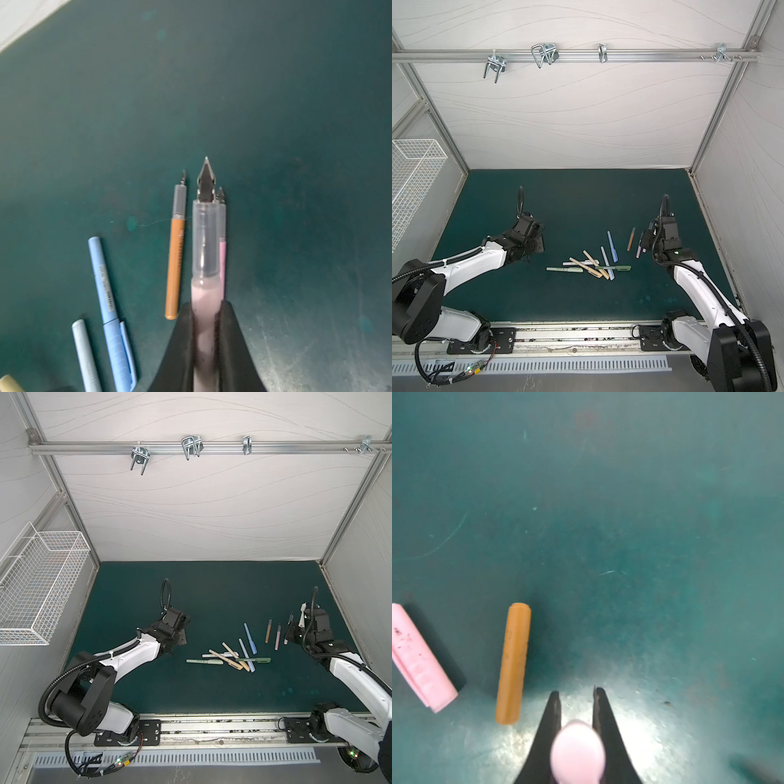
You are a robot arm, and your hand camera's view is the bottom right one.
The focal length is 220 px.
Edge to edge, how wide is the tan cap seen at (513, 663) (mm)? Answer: 13 millimeters
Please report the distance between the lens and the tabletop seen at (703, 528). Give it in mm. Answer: 159 millimeters
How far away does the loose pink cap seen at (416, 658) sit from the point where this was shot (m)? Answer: 0.116 meters
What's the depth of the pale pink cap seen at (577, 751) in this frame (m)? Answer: 0.062 meters
